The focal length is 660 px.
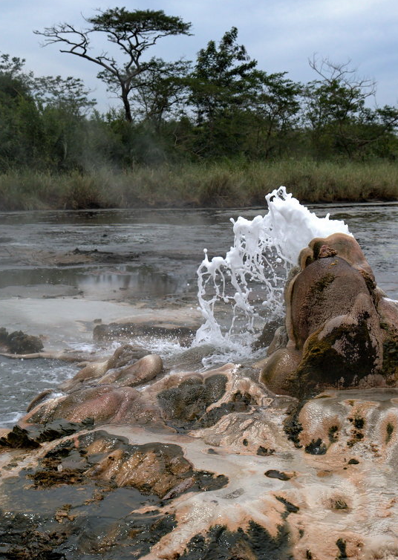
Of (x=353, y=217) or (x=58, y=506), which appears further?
(x=353, y=217)

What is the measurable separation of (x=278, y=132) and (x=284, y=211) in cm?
2633

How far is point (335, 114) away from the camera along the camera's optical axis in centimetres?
2995

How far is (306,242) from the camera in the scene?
11.9 ft

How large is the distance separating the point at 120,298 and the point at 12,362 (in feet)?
6.09

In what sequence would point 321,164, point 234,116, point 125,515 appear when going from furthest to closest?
point 234,116
point 321,164
point 125,515

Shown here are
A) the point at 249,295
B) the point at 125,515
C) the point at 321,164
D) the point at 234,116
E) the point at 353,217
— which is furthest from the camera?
the point at 234,116

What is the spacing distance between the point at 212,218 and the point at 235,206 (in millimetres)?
3481

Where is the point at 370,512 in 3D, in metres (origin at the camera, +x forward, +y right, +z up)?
(2.02, 0.52, -0.71)

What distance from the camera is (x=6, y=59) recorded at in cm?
3028

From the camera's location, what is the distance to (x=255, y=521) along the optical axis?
1986 mm

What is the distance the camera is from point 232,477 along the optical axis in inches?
90.1

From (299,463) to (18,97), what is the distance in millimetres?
26224

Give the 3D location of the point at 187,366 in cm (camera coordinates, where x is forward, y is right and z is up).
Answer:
(371, -6, -49)

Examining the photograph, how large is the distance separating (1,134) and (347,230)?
62.0 feet

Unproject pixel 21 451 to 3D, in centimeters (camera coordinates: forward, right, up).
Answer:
(266, -71, -69)

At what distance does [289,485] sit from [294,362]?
899 millimetres

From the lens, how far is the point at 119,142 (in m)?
22.7

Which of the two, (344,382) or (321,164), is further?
(321,164)

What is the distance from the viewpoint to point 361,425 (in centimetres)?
258

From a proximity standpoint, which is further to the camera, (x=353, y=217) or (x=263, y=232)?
(x=353, y=217)

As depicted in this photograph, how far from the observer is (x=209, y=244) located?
9.47 meters

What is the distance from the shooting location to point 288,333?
3.19m
